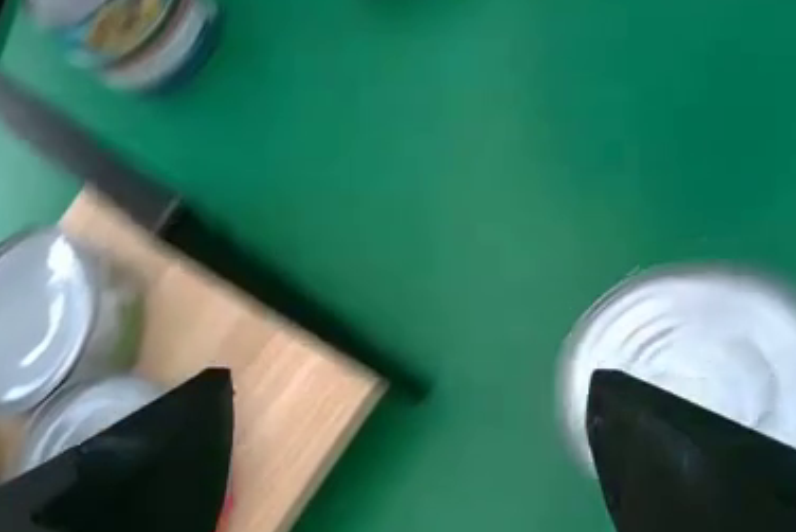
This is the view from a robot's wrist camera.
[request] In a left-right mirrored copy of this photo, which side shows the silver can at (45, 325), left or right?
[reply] Right
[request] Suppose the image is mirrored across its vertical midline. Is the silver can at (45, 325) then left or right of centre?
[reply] Right
